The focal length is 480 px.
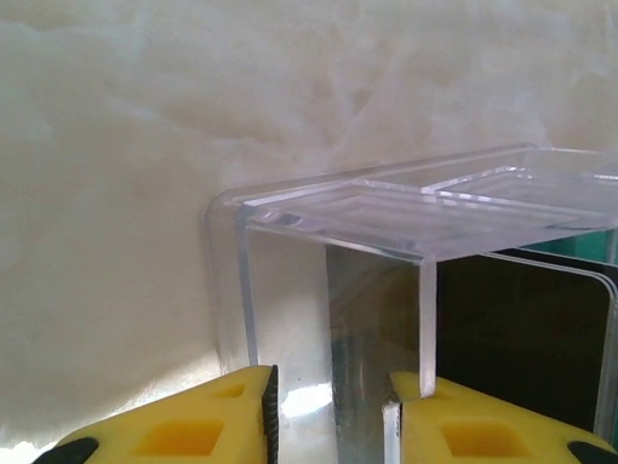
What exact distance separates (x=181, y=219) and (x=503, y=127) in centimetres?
8.9

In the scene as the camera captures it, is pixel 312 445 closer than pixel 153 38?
No

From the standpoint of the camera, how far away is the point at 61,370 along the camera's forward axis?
9.1cm

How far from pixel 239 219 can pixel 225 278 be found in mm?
13

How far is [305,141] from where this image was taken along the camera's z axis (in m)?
0.102

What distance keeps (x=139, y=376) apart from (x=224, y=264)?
0.091 feet

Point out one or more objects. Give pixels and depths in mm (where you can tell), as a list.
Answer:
- clear box [458,207]
- dark card [519,334]: 89 mm

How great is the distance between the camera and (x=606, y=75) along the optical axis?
143 millimetres

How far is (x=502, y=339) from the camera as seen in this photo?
0.091 m

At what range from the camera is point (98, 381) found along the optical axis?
0.094 m

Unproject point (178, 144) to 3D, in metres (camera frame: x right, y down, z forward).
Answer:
(-0.024, -0.016, 0.090)

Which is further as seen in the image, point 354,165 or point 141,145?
point 354,165

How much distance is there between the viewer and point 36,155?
0.080 m

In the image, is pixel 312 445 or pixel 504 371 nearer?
pixel 504 371

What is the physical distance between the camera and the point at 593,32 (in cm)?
13.5

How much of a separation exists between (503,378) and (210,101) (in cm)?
7.8

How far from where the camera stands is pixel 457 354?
9.6cm

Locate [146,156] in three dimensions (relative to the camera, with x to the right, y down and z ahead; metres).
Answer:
(-0.030, -0.014, 0.088)
